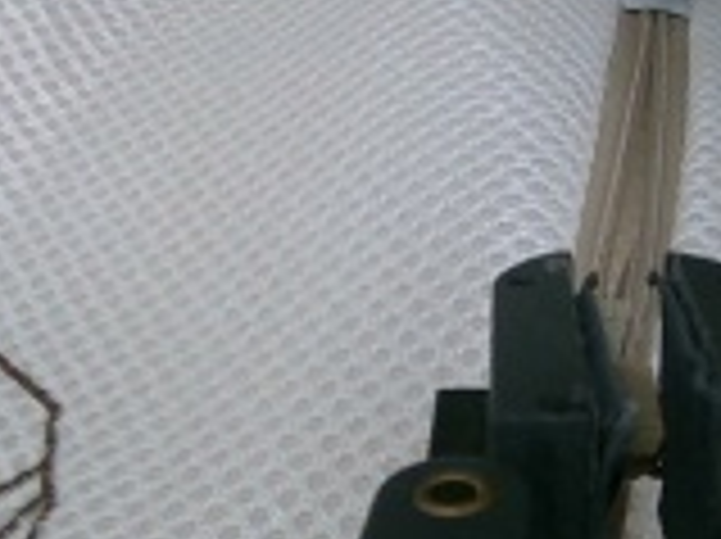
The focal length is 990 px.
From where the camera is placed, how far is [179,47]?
19.5 centimetres

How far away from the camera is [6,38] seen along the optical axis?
0.640 ft

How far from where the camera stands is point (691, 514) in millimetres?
79

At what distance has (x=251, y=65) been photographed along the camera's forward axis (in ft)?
0.629

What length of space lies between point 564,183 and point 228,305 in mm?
60

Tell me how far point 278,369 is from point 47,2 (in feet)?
0.291

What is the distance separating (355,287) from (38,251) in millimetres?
54

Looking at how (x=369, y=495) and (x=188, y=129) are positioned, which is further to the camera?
(x=188, y=129)

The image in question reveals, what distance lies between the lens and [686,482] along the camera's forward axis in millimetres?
81

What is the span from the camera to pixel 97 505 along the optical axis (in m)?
0.156

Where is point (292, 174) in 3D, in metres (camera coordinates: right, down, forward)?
(-0.011, -0.017, 0.179)

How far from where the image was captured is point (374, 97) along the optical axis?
185mm

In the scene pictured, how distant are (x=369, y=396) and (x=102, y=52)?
0.284ft

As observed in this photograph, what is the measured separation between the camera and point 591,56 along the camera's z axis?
0.180 metres

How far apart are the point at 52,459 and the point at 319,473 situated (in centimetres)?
4.1

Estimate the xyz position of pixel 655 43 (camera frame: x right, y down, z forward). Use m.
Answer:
(0.056, -0.043, 0.180)

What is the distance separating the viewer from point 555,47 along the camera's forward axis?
18.2cm

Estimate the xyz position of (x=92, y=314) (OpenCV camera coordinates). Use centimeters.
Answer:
(-4.2, 0.7, 17.0)

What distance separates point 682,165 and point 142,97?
9.9 cm
